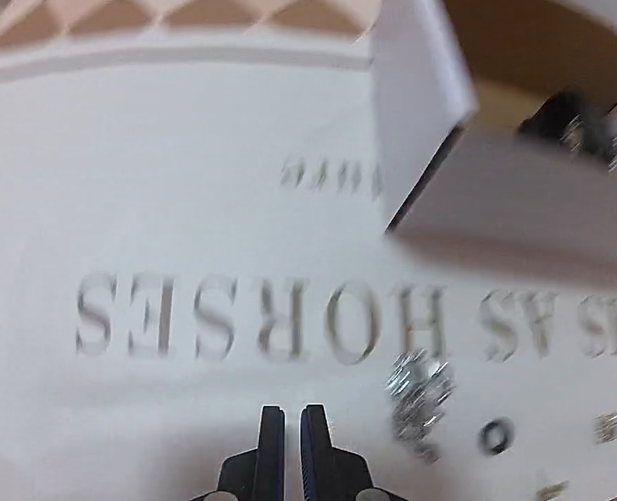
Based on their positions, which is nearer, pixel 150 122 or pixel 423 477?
pixel 423 477

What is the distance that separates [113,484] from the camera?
12.1 cm

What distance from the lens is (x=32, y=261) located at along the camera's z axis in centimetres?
14.8

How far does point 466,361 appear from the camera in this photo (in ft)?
0.517

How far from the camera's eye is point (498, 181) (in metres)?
0.131

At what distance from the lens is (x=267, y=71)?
7.98 inches

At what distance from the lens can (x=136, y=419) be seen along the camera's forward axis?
0.431 ft

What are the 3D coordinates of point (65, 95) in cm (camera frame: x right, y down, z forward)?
(-12.2, -8.4, 18.4)

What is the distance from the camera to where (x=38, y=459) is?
0.389 ft

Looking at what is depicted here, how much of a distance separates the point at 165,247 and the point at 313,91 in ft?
0.348

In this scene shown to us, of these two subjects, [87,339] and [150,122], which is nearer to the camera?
[87,339]

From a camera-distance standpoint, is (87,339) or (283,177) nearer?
(87,339)

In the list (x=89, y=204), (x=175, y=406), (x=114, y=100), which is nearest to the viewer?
(x=175, y=406)

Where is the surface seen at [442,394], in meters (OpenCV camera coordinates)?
(0.052, 0.054, 0.151)

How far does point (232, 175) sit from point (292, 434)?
106 mm

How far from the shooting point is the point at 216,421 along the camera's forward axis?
0.136m

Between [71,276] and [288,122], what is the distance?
0.378 ft

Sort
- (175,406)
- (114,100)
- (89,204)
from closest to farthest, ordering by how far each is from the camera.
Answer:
(175,406) < (89,204) < (114,100)

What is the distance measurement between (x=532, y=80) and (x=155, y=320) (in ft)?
0.805

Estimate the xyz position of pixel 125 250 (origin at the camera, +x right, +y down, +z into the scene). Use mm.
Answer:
(-71, -1, 156)

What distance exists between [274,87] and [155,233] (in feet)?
0.307

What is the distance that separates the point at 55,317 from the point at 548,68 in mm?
285

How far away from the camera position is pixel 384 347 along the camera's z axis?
0.155 m
